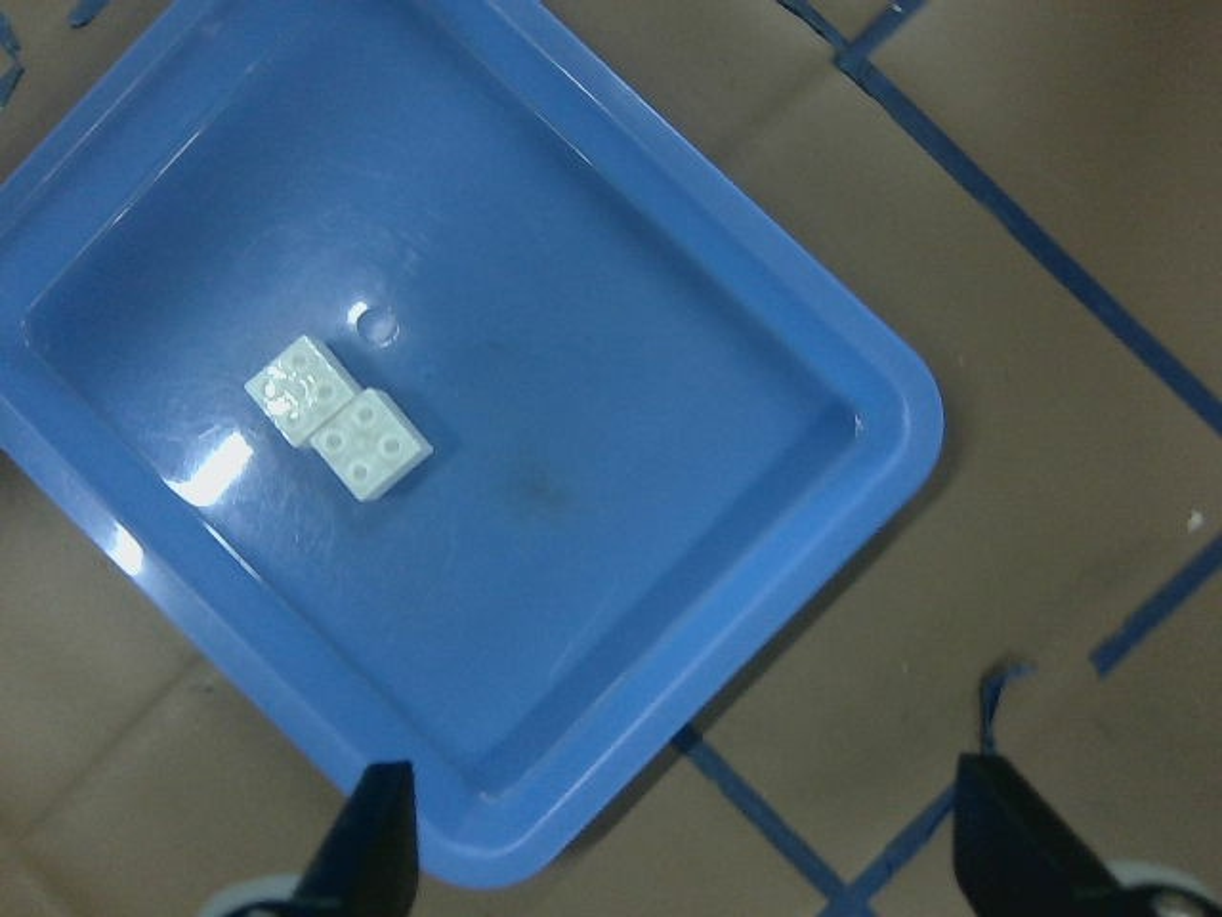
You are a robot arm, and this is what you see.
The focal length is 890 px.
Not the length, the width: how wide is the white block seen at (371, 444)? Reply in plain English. It's about 34 mm across.
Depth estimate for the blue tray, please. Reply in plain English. 358 mm or so.
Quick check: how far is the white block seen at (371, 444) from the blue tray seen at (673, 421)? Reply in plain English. Approximately 119 mm.
